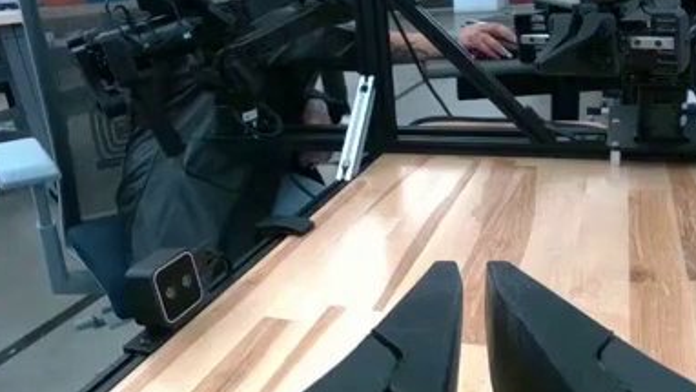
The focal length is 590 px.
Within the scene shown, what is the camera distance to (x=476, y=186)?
0.669 m

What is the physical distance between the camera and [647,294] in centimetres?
42.4

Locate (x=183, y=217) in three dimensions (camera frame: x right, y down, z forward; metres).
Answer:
(-0.230, 0.030, 0.874)

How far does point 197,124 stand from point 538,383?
2.970 ft

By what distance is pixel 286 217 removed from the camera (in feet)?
2.041

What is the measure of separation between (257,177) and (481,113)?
1.195 ft

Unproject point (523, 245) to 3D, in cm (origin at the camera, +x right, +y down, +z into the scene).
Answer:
(15.9, 4.4, 52.0)

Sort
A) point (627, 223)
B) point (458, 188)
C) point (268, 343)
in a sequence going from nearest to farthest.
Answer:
point (268, 343) < point (627, 223) < point (458, 188)

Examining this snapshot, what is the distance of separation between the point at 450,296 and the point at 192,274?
1.357ft

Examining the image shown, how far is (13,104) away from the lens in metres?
3.577

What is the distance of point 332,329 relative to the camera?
1.438ft

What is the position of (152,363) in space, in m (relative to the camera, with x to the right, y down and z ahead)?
(-0.133, 0.116, 0.430)

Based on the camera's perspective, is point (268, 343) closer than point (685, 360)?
No

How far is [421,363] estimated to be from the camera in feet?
0.220

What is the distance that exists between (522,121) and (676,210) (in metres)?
0.246

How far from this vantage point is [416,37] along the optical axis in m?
0.827

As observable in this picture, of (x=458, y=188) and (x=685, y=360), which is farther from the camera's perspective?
(x=458, y=188)

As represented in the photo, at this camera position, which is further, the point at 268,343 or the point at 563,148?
the point at 563,148

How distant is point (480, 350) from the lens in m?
0.391

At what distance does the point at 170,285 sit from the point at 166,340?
4.0cm

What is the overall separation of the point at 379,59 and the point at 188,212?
35.0cm

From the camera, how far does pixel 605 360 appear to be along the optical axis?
0.215ft

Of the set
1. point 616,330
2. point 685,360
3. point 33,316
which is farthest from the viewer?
point 33,316
